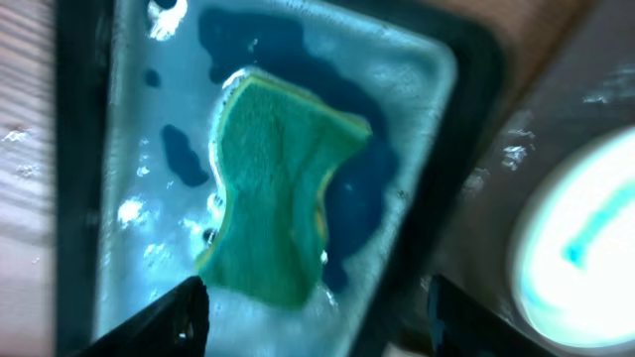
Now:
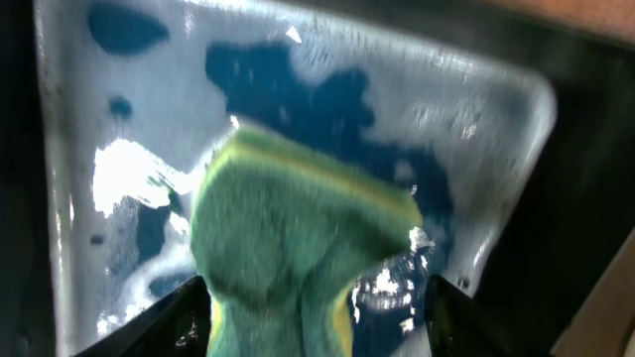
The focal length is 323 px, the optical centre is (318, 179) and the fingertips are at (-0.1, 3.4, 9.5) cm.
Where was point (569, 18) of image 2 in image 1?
[459, 13]
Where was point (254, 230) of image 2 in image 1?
[265, 129]
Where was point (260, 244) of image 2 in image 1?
[268, 139]
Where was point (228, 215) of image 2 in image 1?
[250, 117]
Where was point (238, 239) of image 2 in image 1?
[254, 135]
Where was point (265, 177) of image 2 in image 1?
[273, 94]
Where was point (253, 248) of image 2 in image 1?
[263, 141]
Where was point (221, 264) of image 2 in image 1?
[242, 152]
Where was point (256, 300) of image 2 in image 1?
[262, 183]
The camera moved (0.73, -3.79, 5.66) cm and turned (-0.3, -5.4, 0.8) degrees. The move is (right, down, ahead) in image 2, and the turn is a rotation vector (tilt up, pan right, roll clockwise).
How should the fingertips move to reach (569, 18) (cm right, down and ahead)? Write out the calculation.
Match in image 1: (459, 13)
Lens distortion: small
Corrected for the turn = (459, 13) rotated by (0.3, 5.4, -0.8) degrees = (495, 1)
Shift in x = 495 - 569 = -74 px
Pixels from centre = 495 - 318 = 177 px
Depth = (focal length * move right - pixels from centre * move ahead) / shift = (323 * 0.73 - 177 * 5.66) / (-74) = (235.79 - 1001.82) / (-74) = -766.03 / (-74) = 10.4 cm
Right of the camera = (x - centre x) * depth / focal length = (569 - 318) * 10.4 / 323 = 8.1 cm
Down from the camera = (y - centre y) * depth / focal length = (18 - 179) * 10.4 / 323 = -5.2 cm
Offset = (right, down, depth) - fingertips = (8.1, -5.2, 10.4) - (-0.1, 3.4, 9.5) = (8.2, -8.6, 0.9) cm
Would closing now pinch that exact spot? no
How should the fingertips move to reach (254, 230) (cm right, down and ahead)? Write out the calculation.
Match in image 1: (265, 129)
Lens distortion: small
Corrected for the turn = (265, 129) rotated by (0.3, 5.4, -0.8) degrees = (295, 128)
Shift in y = 128 - 230 = -102 px
Pixels from centre = 128 - 179 = -51 px
Depth = (focal length * move down - pixels from centre * move ahead) / shift = (323 * (-3.79) - (-51) * 5.66) / (-102) = (-1224.17 - (-288.66)) / (-102) = -935.51 / (-102) = 9.2 cm
Right of the camera = (x - centre x) * depth / focal length = (254 - 318) * 9.2 / 323 = -1.8 cm
Down from the camera = (y - centre y) * depth / focal length = (230 - 179) * 9.2 / 323 = 1.5 cm
Offset = (right, down, depth) - fingertips = (-1.8, 1.5, 9.2) - (-0.1, 3.4, 9.5) = (-1.7, -1.9, -0.3) cm
Would closing now pinch that exact spot? no
